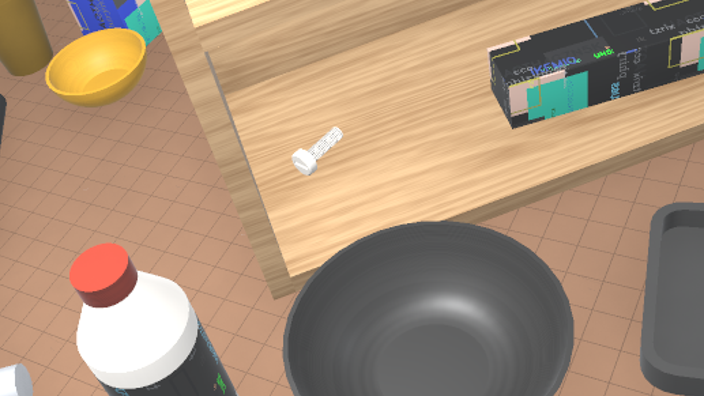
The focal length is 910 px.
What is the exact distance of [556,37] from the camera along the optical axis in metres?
0.630

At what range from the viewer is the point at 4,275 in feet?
2.137

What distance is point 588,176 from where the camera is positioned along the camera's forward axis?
0.603 m

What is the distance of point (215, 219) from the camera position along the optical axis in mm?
649

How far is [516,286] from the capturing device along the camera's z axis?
1.737 ft

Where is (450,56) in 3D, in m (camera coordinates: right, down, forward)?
(0.074, -0.108, 0.701)

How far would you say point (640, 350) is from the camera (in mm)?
500

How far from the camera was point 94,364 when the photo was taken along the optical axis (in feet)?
1.456

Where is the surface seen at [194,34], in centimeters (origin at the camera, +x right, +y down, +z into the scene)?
(-7.7, -8.0, 44.1)

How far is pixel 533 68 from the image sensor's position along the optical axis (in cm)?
61.2

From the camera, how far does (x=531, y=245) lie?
0.579m
